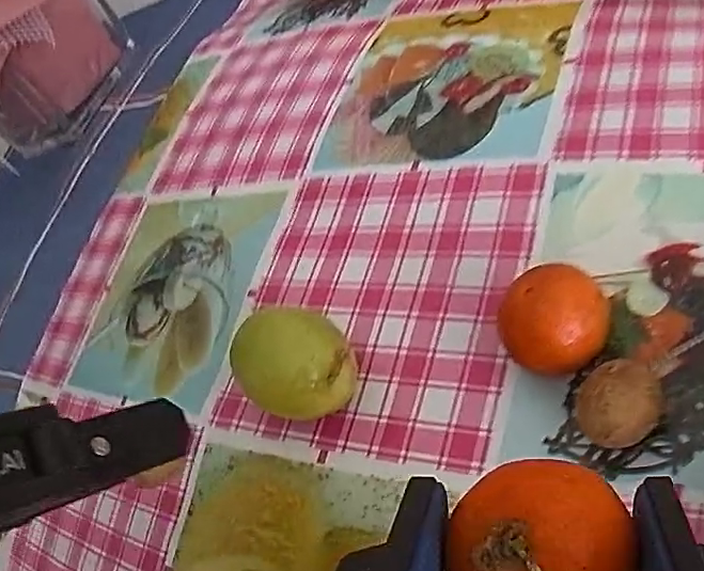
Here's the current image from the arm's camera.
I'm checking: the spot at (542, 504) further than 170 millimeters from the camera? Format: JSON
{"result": false}
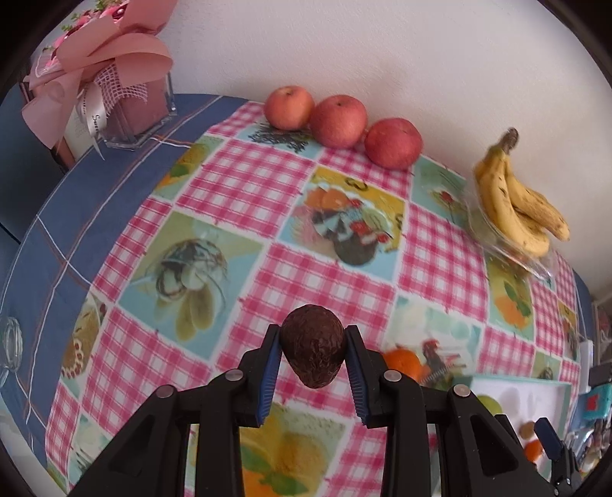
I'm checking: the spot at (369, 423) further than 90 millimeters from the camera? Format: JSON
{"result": false}
